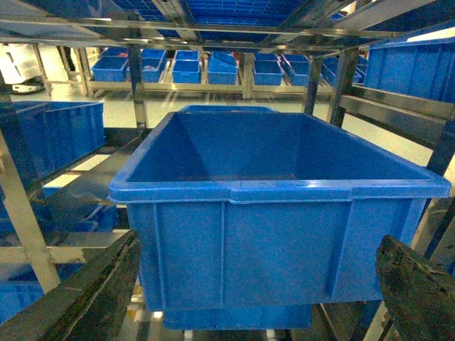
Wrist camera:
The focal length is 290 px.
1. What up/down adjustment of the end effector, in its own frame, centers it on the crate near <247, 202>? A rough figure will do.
down: 9cm
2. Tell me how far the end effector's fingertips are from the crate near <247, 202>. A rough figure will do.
around 17cm
